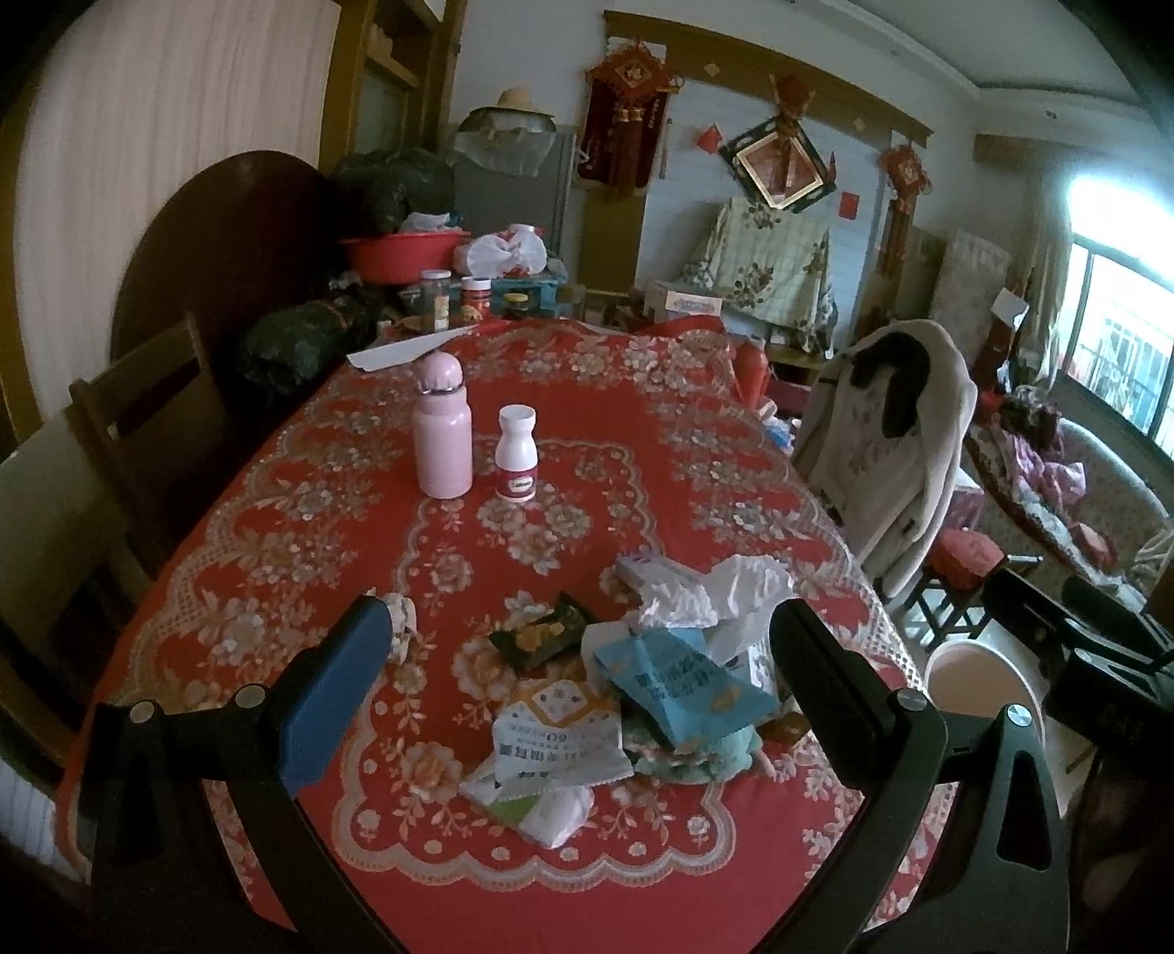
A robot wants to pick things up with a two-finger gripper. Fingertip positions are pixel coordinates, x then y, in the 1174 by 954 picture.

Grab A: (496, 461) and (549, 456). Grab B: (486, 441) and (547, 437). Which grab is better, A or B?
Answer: B

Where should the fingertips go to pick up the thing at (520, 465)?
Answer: [[490, 437], [542, 440]]

